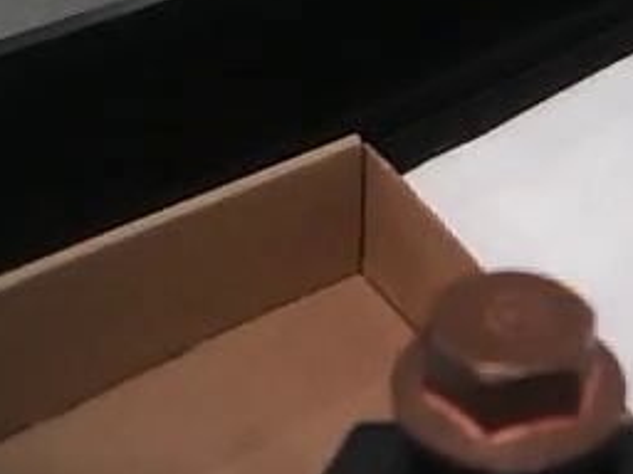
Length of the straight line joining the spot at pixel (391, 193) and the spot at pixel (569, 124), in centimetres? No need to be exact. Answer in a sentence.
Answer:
From the spot at pixel (391, 193) to the spot at pixel (569, 124) it is 11 cm.
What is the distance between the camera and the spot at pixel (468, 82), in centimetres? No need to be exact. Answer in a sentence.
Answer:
The camera is separated from the spot at pixel (468, 82) by 41 cm.
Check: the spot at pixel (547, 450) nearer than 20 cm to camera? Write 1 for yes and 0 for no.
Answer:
1
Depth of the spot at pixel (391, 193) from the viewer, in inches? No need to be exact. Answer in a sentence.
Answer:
The z-distance from the camera to the spot at pixel (391, 193) is 12 in.
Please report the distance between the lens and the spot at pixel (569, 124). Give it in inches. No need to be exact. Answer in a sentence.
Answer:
The spot at pixel (569, 124) has a depth from the camera of 16 in.
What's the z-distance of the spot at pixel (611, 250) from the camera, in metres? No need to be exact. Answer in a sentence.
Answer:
Looking through the camera, the spot at pixel (611, 250) is about 0.36 m away.
